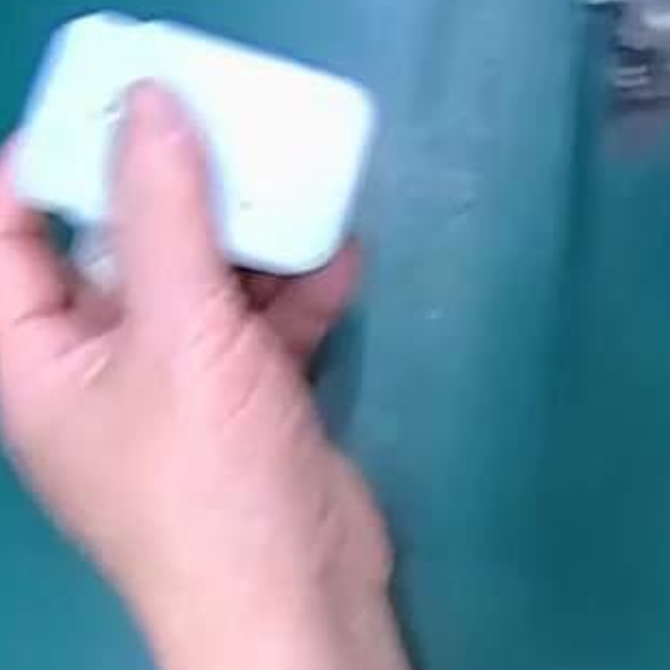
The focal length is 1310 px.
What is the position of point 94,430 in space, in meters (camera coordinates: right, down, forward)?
(-0.046, 0.018, 0.252)

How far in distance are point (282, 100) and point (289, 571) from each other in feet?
0.31

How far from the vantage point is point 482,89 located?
0.35 meters

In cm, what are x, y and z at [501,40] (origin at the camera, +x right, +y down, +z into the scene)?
(4.4, -7.9, 35.0)

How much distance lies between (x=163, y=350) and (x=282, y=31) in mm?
142

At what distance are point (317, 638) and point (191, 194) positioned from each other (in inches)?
3.34

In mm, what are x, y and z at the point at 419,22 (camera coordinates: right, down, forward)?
(23, -85, 354)

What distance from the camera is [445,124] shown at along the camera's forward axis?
343 millimetres

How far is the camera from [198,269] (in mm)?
245

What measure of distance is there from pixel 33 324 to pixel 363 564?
8.3 centimetres

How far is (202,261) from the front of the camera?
245mm

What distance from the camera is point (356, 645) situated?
0.821 feet

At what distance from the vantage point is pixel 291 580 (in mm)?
242

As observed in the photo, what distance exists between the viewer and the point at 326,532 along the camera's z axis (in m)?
0.25

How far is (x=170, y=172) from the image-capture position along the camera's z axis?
0.814 ft

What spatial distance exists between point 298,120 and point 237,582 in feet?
0.31

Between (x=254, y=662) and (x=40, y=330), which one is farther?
(x=40, y=330)

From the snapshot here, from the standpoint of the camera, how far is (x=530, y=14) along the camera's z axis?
1.155 feet

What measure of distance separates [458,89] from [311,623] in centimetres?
16.1
